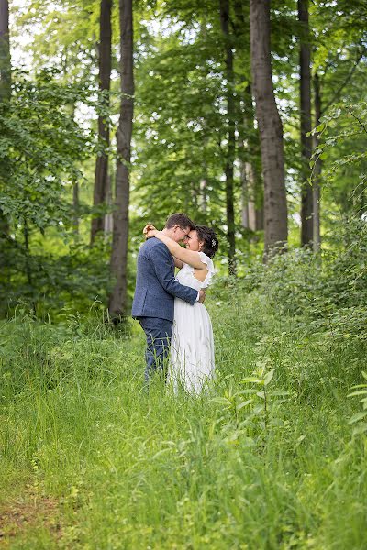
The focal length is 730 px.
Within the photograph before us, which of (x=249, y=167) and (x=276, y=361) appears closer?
(x=276, y=361)

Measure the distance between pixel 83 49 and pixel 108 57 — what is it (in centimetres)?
511

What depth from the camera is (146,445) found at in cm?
489

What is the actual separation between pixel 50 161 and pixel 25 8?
37.3 feet

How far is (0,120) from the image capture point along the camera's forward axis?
10000 mm

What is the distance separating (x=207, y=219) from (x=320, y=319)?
1041cm

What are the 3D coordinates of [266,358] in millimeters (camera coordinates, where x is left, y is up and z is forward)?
(-592, -598, 5168)

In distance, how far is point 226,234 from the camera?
17469 millimetres

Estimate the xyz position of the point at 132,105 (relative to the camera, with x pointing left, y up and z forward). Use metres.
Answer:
(1.01, 3.35, 14.37)

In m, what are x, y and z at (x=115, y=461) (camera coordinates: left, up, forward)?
(0.45, -1.23, 4.76)

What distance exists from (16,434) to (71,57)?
18.0 m

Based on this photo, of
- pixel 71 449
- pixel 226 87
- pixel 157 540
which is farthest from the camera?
pixel 226 87

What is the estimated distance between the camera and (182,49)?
1781 centimetres

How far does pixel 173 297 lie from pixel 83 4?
44.1 feet

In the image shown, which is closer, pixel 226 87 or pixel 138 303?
pixel 138 303

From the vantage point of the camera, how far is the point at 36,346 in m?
7.56

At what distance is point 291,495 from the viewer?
372cm

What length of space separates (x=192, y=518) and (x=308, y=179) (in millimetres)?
3151

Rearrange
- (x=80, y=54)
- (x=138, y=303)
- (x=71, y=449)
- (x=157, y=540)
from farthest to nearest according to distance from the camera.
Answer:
(x=80, y=54), (x=138, y=303), (x=71, y=449), (x=157, y=540)

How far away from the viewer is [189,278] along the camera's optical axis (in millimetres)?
6867

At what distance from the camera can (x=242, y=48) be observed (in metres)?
17.8

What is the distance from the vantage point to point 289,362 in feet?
20.5

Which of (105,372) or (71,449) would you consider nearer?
(71,449)
